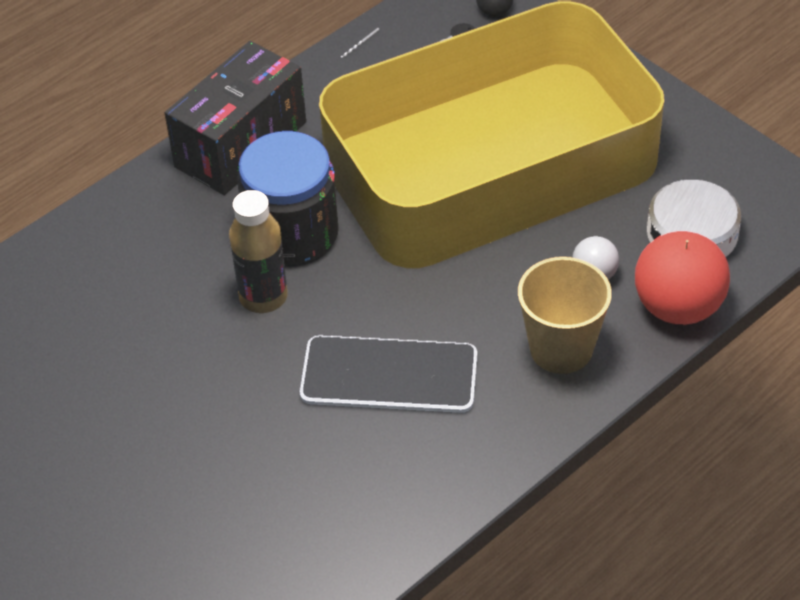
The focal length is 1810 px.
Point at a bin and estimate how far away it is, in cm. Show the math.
Pixel: (489, 131)
Opposite edges: (336, 188), (651, 77)
Size in pixels = sqrt((651 - 336)**2 + (188 - 77)**2) = 334 px
Physical size ~ 32.0 cm
Distance from the camera = focal length * physical size / size in pixels = 1810 * 32.0 / 334 = 173.4 cm
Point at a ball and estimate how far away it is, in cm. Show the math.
Pixel: (598, 254)
Opposite edges: (580, 242), (617, 266)
Size in pixels = sqrt((617 - 580)**2 + (266 - 242)**2) = 44 px
Physical size ~ 4.0 cm
Distance from the camera = focal length * physical size / size in pixels = 1810 * 4.0 / 44 = 164.5 cm
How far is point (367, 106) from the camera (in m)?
1.781
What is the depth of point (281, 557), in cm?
149.4
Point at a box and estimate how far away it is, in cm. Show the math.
Pixel: (234, 114)
Opposite edges: (177, 168), (294, 64)
Size in pixels = sqrt((294 - 177)**2 + (168 - 64)**2) = 157 px
Physical size ~ 15.4 cm
Distance from the camera = focal length * physical size / size in pixels = 1810 * 15.4 / 157 = 177.5 cm
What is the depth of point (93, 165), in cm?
285.3
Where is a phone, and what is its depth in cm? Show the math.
Pixel: (389, 374)
Opposite edges: (304, 369), (474, 378)
Size in pixels = sqrt((474 - 304)**2 + (378 - 369)**2) = 170 px
Physical size ~ 15.1 cm
Distance from the camera = focal length * physical size / size in pixels = 1810 * 15.1 / 170 = 160.8 cm
